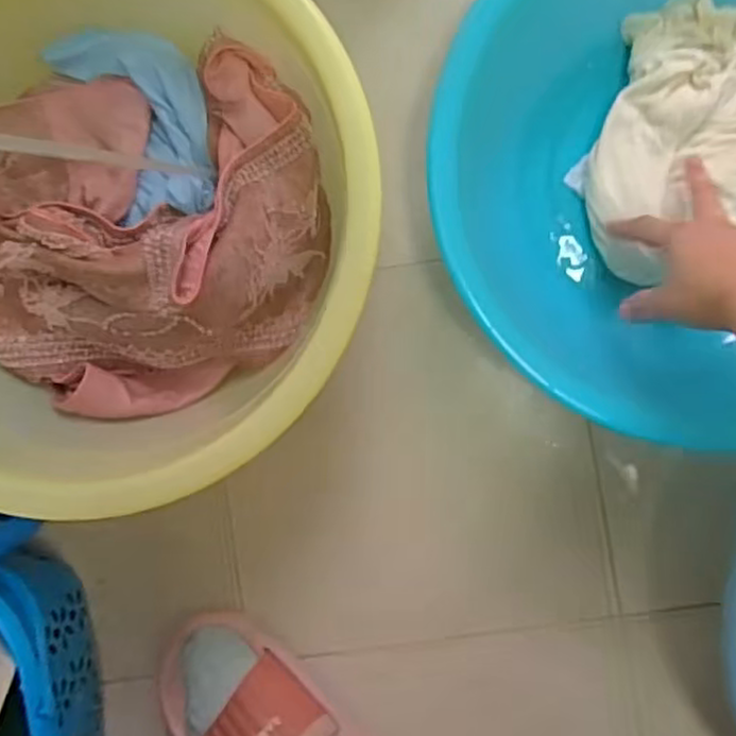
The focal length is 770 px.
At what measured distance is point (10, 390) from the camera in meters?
0.597

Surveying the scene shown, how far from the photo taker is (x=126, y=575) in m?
0.664

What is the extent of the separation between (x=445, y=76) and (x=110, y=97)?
29.7 cm

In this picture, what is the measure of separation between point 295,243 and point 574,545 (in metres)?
0.330

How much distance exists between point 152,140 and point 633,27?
15.19 inches

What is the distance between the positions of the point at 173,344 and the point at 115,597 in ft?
0.739

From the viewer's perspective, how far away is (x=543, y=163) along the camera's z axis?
0.581 metres

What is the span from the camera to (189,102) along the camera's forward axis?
57.1 cm

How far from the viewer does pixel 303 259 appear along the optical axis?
56.7 centimetres

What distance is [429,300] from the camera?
2.064 ft

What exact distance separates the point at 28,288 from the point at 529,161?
386 millimetres

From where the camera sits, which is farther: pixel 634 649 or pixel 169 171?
pixel 634 649

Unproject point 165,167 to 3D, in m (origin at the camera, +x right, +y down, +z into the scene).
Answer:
(-0.152, -0.153, 0.572)

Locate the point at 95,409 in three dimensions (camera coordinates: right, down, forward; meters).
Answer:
(-0.195, 0.025, 0.577)

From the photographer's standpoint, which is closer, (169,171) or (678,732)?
(169,171)

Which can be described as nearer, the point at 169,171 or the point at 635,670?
the point at 169,171

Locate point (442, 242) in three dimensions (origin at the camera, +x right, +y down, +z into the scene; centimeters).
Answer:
(5.0, -8.6, 50.8)

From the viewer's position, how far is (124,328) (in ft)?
1.890

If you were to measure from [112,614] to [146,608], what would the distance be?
0.026 m

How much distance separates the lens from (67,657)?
0.624 metres

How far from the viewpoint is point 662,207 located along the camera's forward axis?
1.803 ft
